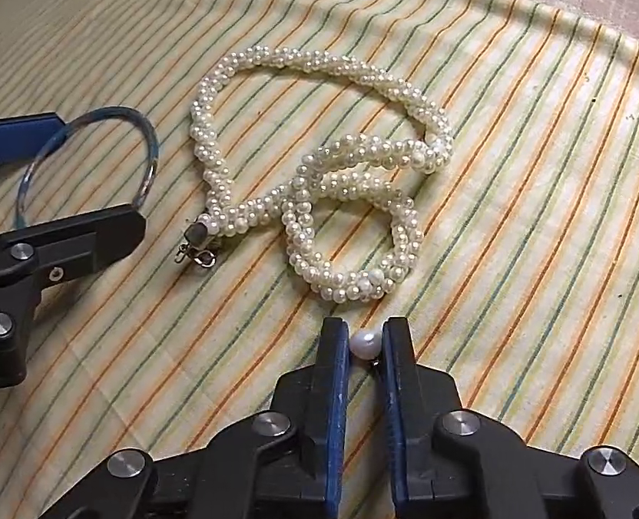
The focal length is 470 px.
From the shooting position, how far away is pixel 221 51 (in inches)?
7.22

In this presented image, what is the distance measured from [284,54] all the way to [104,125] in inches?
3.19

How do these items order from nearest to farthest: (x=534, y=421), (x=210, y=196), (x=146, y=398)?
(x=534, y=421), (x=146, y=398), (x=210, y=196)

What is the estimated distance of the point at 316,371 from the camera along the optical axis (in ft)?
0.330

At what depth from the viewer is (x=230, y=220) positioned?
0.140 m

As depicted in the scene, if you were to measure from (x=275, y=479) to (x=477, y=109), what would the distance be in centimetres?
13.2

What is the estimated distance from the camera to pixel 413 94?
15.4cm

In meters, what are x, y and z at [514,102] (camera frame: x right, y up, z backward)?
(0.068, 0.054, -0.149)

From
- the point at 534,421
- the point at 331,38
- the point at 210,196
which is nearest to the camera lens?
the point at 534,421

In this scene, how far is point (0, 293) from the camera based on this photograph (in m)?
0.104

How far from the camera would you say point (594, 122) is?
5.52 inches

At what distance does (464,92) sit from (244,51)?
3.46 inches

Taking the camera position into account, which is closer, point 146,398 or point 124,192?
point 146,398

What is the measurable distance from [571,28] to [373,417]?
0.164 m

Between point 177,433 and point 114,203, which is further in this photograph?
point 114,203

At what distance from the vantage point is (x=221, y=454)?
74 millimetres

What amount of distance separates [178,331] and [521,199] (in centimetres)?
11.1

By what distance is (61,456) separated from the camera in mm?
125

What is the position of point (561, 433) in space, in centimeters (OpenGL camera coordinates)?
(6.1, -4.7, -10.6)

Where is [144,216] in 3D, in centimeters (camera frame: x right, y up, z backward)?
(-6.1, 1.4, -15.6)

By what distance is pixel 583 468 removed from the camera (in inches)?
2.53
